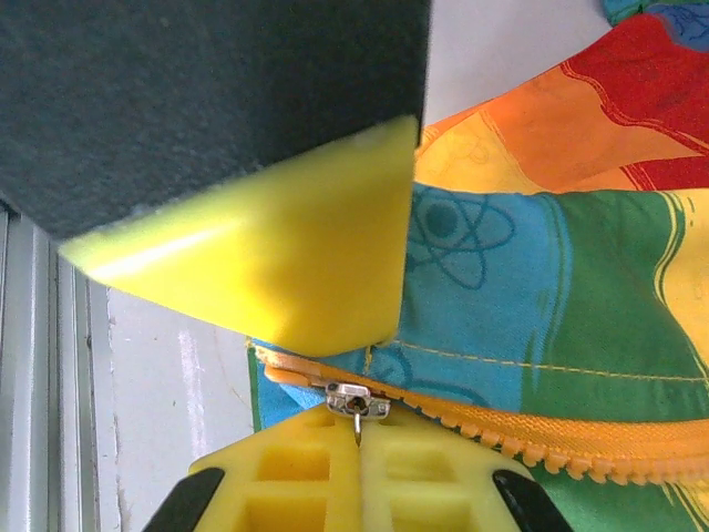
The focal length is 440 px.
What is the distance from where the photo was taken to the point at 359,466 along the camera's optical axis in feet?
0.212

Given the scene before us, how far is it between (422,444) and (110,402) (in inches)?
7.45

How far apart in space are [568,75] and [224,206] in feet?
0.905

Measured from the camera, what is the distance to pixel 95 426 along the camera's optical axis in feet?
0.662

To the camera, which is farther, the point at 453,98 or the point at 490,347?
the point at 453,98

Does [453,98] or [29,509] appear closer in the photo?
[29,509]

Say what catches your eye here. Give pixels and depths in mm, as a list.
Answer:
- slider (355, 397): 81 mm
- zipper (532, 436): 86 mm

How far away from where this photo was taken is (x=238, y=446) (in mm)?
71

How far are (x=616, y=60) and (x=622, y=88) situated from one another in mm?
25

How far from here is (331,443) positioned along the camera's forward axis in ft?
0.235

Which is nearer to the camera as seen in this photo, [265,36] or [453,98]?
[265,36]

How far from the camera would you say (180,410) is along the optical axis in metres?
0.202

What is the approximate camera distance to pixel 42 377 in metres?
0.214

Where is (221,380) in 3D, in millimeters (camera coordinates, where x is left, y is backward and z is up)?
(62, -206, -54)

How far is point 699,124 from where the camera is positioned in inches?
8.40

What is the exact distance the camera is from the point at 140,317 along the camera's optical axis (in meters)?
0.225

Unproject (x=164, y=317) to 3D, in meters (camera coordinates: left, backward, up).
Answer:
(0.097, -0.224, -0.027)

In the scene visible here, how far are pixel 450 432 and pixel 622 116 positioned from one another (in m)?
0.227
